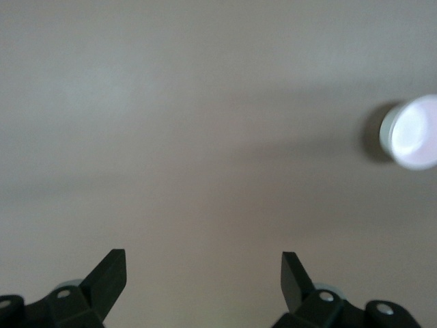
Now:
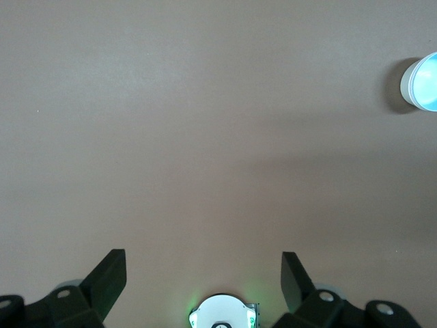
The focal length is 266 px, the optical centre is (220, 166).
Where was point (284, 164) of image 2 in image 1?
[246, 228]
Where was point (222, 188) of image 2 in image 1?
[174, 259]
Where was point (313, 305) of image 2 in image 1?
on the gripper
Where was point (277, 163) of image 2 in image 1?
[238, 228]
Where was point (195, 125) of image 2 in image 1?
[135, 189]
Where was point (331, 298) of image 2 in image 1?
on the gripper
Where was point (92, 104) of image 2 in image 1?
[4, 169]
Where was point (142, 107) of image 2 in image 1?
[68, 171]
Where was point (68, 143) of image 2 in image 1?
out of view
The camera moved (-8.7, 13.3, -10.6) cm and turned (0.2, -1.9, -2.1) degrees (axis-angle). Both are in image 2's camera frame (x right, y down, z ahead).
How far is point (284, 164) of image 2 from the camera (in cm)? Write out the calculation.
Same point in image 1: (246, 228)
Lens distortion: small
Corrected for the turn = (246, 228) rotated by (-0.2, 1.9, 2.1) degrees = (253, 230)
Parallax in y = 230 − 164 = 66 px
Pixels from centre = 230 − 166 = 64 px
Depth = (focal length × move down − pixels from centre × move ahead) / parallax = (266 × 13.3 − 64 × (-10.6)) / 66 = (3537.8 − (-678.4)) / 66 = 4216.2 / 66 = 63.9 cm
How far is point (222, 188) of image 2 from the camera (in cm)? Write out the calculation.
Same point in image 1: (174, 259)
Lens distortion: small
Corrected for the turn = (174, 259) rotated by (-0.2, 1.9, 2.1) degrees = (180, 258)
Parallax in y = 258 − 188 = 70 px
Pixels from centre = 258 − 166 = 92 px
Depth = (focal length × move down − pixels from centre × move ahead) / parallax = (266 × 13.3 − 92 × (-10.6)) / 70 = (3537.8 − (-975.2)) / 70 = 4513 / 70 = 64.5 cm
